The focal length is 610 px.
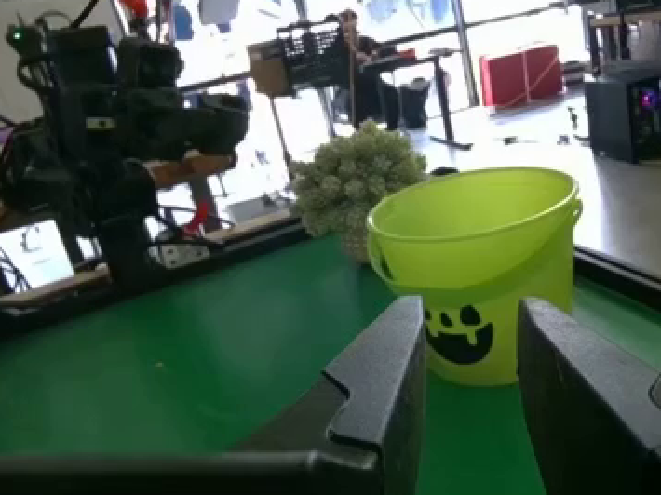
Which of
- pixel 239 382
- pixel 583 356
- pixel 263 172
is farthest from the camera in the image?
pixel 263 172

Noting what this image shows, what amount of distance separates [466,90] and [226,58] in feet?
4.66

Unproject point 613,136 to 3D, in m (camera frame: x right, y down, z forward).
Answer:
(1.466, -0.576, 2.941)

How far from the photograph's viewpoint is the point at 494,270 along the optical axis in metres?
0.32

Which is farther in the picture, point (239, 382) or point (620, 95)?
point (620, 95)

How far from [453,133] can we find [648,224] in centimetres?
123.9

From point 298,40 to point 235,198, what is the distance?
3.176ft

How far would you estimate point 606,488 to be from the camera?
6.5 cm

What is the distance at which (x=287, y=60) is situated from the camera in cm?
330.2

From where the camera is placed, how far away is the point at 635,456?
0.06m

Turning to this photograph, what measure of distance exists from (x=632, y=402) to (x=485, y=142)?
3.23 m

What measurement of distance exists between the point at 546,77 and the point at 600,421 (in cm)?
355.4

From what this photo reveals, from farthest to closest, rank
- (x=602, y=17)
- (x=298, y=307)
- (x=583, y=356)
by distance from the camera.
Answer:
(x=602, y=17), (x=298, y=307), (x=583, y=356)

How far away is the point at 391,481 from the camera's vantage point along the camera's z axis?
68mm

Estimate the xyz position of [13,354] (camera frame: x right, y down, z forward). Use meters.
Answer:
(-0.324, 0.110, 0.687)

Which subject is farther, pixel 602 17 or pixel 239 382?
pixel 602 17

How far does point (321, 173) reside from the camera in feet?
1.95

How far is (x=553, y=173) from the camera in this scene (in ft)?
1.25

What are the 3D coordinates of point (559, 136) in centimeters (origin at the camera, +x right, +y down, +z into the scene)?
(118.8, -57.7, 298.9)

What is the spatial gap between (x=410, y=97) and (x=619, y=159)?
1.19 metres

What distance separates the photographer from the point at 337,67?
3.25 m

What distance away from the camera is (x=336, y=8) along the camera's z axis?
3608mm

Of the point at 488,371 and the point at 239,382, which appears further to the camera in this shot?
the point at 239,382
